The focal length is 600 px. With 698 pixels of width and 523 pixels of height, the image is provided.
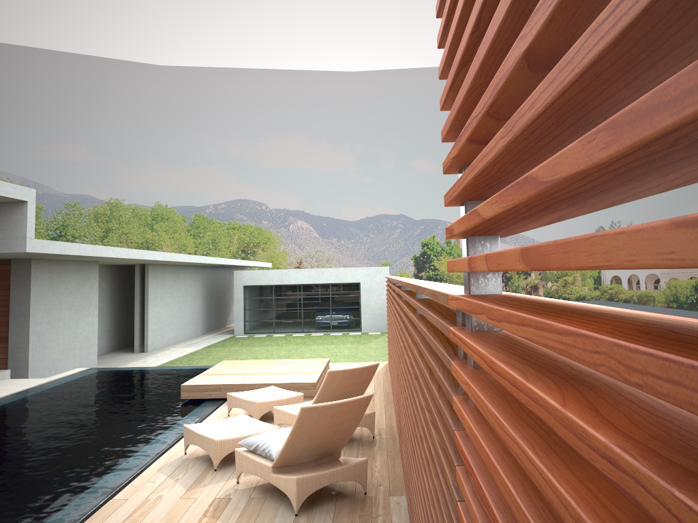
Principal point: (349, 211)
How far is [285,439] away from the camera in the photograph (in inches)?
200

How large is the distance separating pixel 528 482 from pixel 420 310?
170 centimetres

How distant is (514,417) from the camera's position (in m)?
0.93

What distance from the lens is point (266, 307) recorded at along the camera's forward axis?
26315mm

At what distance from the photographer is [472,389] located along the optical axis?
47.3 inches

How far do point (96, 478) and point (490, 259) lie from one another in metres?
5.75

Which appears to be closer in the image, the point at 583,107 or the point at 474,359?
the point at 583,107

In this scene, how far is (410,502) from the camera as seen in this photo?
422 cm

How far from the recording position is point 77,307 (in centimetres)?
1556

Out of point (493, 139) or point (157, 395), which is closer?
point (493, 139)

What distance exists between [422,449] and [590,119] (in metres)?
2.46

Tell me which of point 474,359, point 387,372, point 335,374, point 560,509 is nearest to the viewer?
point 560,509

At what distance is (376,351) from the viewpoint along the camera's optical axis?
62.1 ft

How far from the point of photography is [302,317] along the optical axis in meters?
26.2

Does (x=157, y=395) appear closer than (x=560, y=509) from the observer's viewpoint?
No

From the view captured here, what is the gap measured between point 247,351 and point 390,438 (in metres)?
14.0

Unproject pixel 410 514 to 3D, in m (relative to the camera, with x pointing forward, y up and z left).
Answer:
(4.22, -2.13, -0.43)

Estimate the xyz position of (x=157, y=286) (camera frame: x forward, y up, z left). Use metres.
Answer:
(21.26, -2.66, 6.77)

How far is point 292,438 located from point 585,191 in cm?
442

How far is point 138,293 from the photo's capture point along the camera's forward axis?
20.5 metres

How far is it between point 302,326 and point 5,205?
16619mm

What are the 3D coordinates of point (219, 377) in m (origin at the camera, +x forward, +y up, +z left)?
(9.44, -2.61, 2.03)

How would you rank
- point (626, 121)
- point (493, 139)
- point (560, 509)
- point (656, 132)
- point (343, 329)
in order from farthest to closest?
point (343, 329) > point (493, 139) > point (560, 509) > point (626, 121) > point (656, 132)
